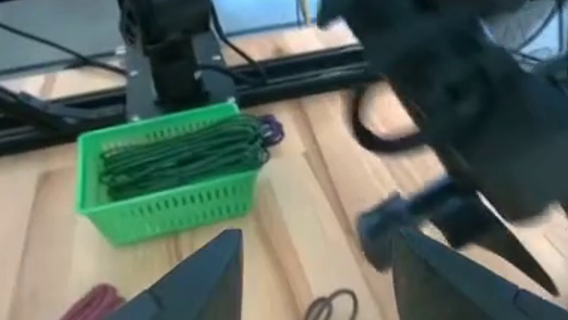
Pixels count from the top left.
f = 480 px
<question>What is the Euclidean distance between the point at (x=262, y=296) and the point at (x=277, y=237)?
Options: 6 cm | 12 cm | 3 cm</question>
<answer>6 cm</answer>
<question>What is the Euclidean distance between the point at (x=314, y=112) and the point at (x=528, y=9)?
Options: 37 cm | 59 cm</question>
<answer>37 cm</answer>
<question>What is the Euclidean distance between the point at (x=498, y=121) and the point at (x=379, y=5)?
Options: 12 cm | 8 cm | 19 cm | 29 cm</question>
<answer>8 cm</answer>
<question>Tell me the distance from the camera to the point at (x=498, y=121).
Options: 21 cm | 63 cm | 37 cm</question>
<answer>21 cm</answer>
